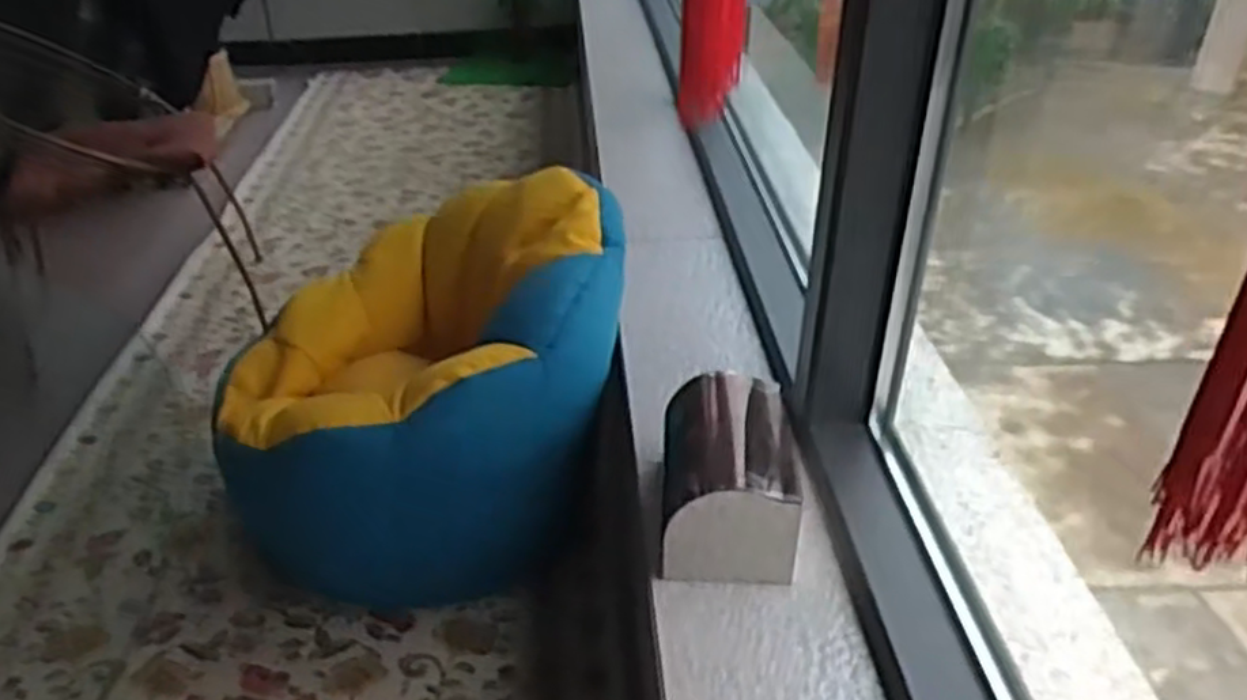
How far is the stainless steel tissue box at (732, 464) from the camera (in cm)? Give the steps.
Opposite edges: (733, 372), (726, 583)
Actual size ≈ 21.8 cm
Apparent size = √((733 - 726)² + (583 - 372)²) = 211 px
Focal length ≈ 970 px
Depth = focal length · actual size / apparent size = 970 · 21.8 / 211 = 100.2 cm
